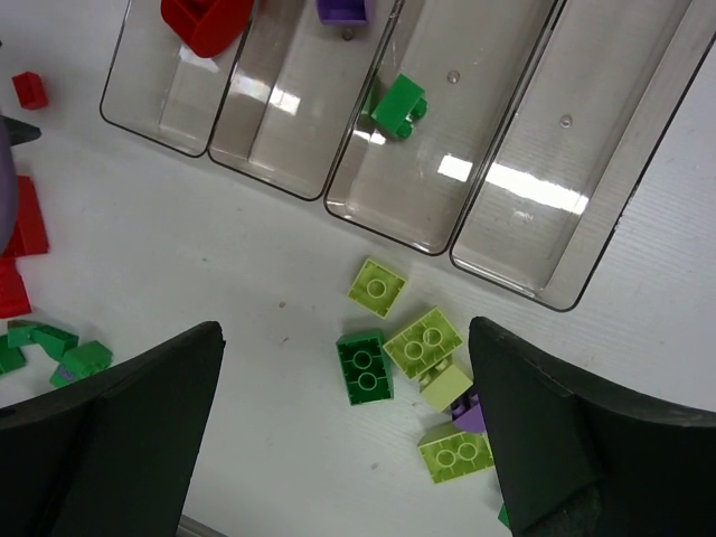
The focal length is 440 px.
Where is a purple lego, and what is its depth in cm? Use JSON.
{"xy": [468, 420], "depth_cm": 29.4}
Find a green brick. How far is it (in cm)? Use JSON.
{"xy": [431, 338], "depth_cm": 30.4}
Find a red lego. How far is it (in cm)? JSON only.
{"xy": [28, 84], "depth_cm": 33.5}
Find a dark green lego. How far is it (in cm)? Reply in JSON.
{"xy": [364, 360], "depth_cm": 31.3}
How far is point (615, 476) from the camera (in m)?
0.063
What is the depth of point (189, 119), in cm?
32.9
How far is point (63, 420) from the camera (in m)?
0.070
